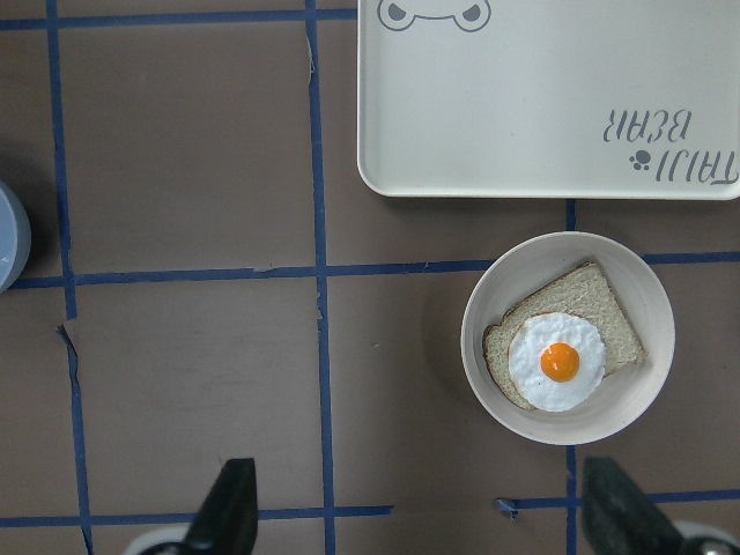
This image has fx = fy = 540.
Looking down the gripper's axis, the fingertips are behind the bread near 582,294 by 341 mm.
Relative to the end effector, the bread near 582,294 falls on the right.
